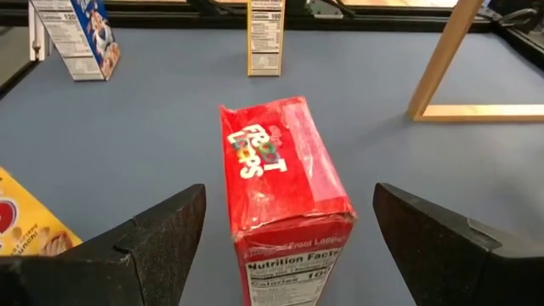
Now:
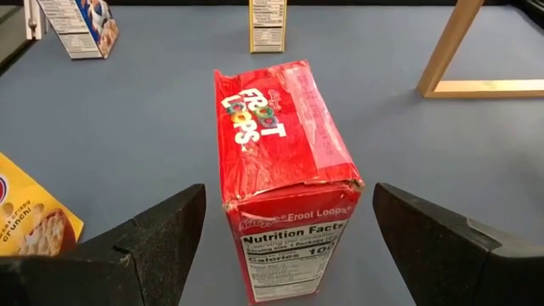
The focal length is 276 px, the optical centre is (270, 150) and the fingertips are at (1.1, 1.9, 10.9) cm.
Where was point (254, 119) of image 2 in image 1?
[258, 154]
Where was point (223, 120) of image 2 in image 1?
[229, 155]
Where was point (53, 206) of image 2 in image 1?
[58, 229]
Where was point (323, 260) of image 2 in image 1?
[320, 283]
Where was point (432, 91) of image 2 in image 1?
[420, 115]
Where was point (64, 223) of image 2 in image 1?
[67, 245]
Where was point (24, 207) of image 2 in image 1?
[31, 231]
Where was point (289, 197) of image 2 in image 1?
[290, 228]
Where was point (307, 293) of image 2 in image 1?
out of view
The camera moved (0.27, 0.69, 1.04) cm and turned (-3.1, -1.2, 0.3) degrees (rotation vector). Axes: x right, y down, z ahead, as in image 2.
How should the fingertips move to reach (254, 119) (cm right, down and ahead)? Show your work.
In image 1: (258, 154)
Lens distortion: small
With the camera's turn undone = (258, 154) rotated by (3.1, 1.2, -0.3) degrees = (264, 139)
Disparity in y = 139 - 119 = 20 px
Pixels from centre = 139 - 150 = -11 px
Depth = (focal length * move down - pixels from centre * move ahead) / disparity = (276 * 0.69 - (-11) * 1.04) / 20 = (190.44 - (-11.44)) / 20 = 201.88 / 20 = 10.1 cm
Right of the camera = (x - centre x) * depth / focal length = (254 - 270) * 10.1 / 276 = -0.6 cm
Down from the camera = (y - centre y) * depth / focal length = (119 - 150) * 10.1 / 276 = -1.1 cm
From the fingertips = (right, down, depth) - fingertips = (-0.6, -1.1, 10.1) - (1.1, 1.9, 10.9) = (-1.7, -3.0, -0.8) cm
Between the fingers? no
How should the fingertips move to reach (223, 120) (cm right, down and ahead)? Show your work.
In image 1: (229, 155)
Lens distortion: small
With the camera's turn undone = (229, 155) rotated by (3.1, 1.2, -0.3) degrees = (235, 140)
Disparity in y = 140 - 120 = 20 px
Pixels from centre = 140 - 150 = -10 px
Depth = (focal length * move down - pixels from centre * move ahead) / disparity = (276 * 0.69 - (-10) * 1.04) / 20 = (190.44 - (-10.4)) / 20 = 200.84 / 20 = 10.0 cm
Right of the camera = (x - centre x) * depth / focal length = (223 - 270) * 10.0 / 276 = -1.7 cm
Down from the camera = (y - centre y) * depth / focal length = (120 - 150) * 10.0 / 276 = -1.1 cm
From the fingertips = (right, down, depth) - fingertips = (-1.7, -1.1, 10.0) - (1.1, 1.9, 10.9) = (-2.8, -3.0, -0.9) cm
Between the fingers? no
